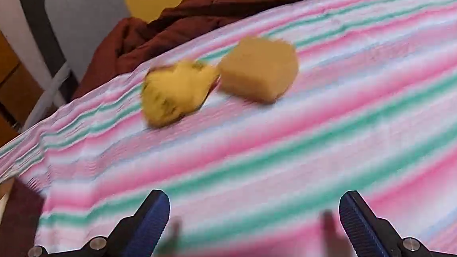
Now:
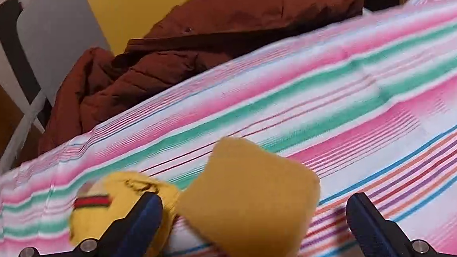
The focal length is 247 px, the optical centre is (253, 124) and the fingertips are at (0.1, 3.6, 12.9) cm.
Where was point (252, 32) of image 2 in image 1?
[263, 3]
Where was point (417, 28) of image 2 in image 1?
out of view
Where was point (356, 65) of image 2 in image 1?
[330, 15]
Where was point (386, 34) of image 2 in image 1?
out of view
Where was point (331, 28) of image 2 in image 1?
out of view
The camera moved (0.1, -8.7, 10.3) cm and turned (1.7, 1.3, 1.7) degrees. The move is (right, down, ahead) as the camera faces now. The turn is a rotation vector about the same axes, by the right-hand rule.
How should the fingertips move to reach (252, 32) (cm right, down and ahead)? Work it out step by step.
In image 1: (263, 3)
Lens distortion: too large to triangulate
Depth by eye ≈ 30.4 cm
Right of the camera ≈ -0.1 cm
Down from the camera ≈ -11.9 cm
Offset = (right, down, depth) - fingertips = (-0.1, -11.9, 30.4) - (0.1, 3.6, 12.9) = (-0.2, -15.5, 17.5) cm
Between the fingers? no
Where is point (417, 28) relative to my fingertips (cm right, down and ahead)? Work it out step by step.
In image 1: out of view, so can't triangulate
Depth by eye ≈ 20.6 cm
Right of the camera ≈ 17.6 cm
Down from the camera ≈ -10.3 cm
Offset = (right, down, depth) - fingertips = (17.6, -10.3, 20.6) - (0.1, 3.6, 12.9) = (17.5, -13.9, 7.7) cm
Between the fingers? no
